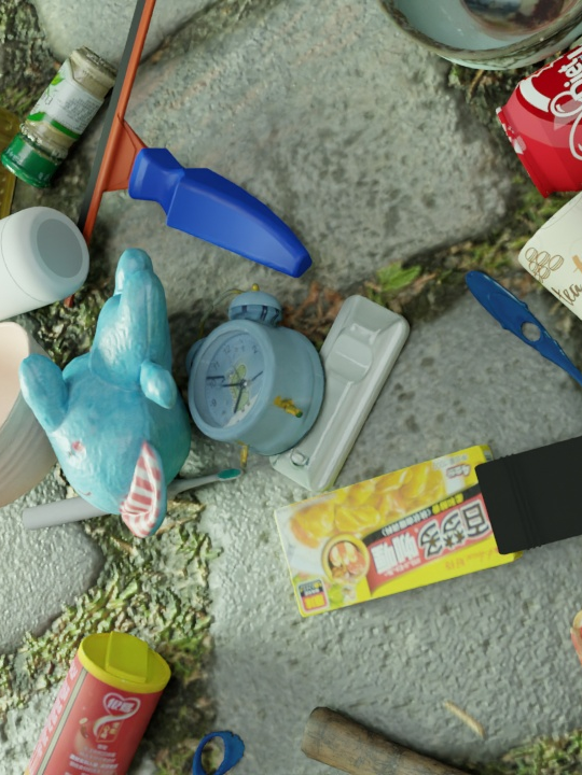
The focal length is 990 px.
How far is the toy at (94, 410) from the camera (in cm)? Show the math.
Edges: (116, 270), (164, 518)
Physical size parallel to the image plane: about 16.7 cm
Size in pixels = sqrt((164 - 116)^2 + (518 - 270)^2) = 253 px
Depth = focal length * physical size / size in pixels = 990 * 16.7 / 253 = 65.3 cm
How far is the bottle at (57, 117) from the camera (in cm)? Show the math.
Edges: (99, 56), (18, 179)
Physical size parallel to the image plane: about 11.3 cm
Size in pixels = sqrt((99 - 18)^2 + (179 - 56)^2) = 147 px
Depth = focal length * physical size / size in pixels = 990 * 11.3 / 147 = 76.1 cm
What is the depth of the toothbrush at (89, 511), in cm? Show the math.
Edges: (22, 519), (238, 477)
Physical size parallel to the image plane: about 16.1 cm
Size in pixels = sqrt((238 - 22)^2 + (519 - 477)^2) = 220 px
Depth = focal length * physical size / size in pixels = 990 * 16.1 / 220 = 72.5 cm
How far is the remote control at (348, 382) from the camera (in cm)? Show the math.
Edges: (382, 305), (294, 481)
Physical size parallel to the image plane: about 13.3 cm
Size in pixels = sqrt((382 - 294)^2 + (481 - 305)^2) = 197 px
Depth = focal length * physical size / size in pixels = 990 * 13.3 / 197 = 66.8 cm
